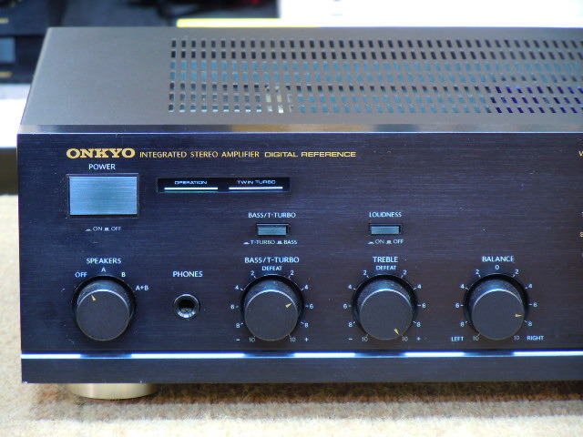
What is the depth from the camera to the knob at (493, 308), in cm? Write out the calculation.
Edges: (496, 276), (496, 340)
Physical span across the view ≈ 2.8 cm
Span in the image = 340 - 276 = 64 px
Focal length ≈ 3360 px
Distance from the camera = focal length · physical span / span in the image = 3360 · 2.8 / 64 = 147.0 cm
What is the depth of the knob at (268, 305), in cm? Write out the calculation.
Edges: (271, 276), (271, 342)
Physical span across the view ≈ 2.9 cm
Span in the image = 342 - 276 = 66 px
Distance from the camera = focal length · physical span / span in the image = 3360 · 2.9 / 66 = 147.6 cm
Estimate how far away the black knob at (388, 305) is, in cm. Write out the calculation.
Edges: (384, 277), (384, 341)
Physical span across the view ≈ 2.8 cm
Span in the image = 341 - 277 = 64 px
Distance from the camera = focal length · physical span / span in the image = 3360 · 2.8 / 64 = 147.0 cm
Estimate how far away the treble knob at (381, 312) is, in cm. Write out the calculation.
Edges: (384, 277), (384, 340)
Physical span across the view ≈ 2.8 cm
Span in the image = 340 - 277 = 63 px
Distance from the camera = focal length · physical span / span in the image = 3360 · 2.8 / 63 = 149.3 cm
